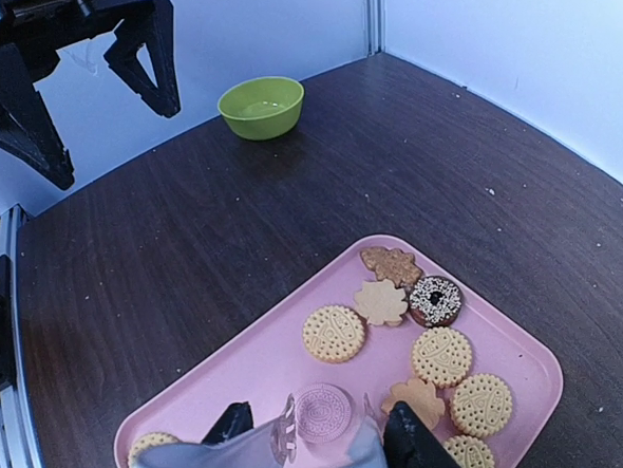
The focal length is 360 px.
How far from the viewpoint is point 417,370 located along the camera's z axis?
0.24 meters

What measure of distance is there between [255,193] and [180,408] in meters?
0.24

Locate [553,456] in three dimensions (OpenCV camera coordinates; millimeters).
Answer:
(180, 168, 189)

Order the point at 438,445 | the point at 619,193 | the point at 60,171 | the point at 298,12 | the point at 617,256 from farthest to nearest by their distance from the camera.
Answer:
the point at 298,12
the point at 619,193
the point at 617,256
the point at 60,171
the point at 438,445

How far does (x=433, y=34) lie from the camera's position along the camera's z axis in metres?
0.53

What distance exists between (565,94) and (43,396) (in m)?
0.72

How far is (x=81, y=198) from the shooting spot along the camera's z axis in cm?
42.8

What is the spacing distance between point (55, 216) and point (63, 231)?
0.05m

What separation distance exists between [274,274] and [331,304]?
6.3cm

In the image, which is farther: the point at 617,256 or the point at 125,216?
the point at 125,216

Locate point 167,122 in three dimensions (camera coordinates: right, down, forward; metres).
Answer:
(-0.233, -0.180, 0.529)

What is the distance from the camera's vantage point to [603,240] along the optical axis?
30.2cm

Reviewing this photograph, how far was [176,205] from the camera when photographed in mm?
395

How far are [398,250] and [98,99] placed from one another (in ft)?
1.52

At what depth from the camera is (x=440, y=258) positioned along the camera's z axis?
31.6cm

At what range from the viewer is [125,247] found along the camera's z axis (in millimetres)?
361

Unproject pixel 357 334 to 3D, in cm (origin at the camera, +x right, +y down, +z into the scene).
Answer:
(3.5, 7.6, 26.4)

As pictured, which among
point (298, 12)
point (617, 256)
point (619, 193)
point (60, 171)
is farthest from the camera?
point (298, 12)

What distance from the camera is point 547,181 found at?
0.37m

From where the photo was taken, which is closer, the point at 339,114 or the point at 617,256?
the point at 617,256

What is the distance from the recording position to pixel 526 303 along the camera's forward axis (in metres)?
0.27

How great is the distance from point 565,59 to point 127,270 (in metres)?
0.60

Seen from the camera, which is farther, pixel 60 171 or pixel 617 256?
pixel 617 256
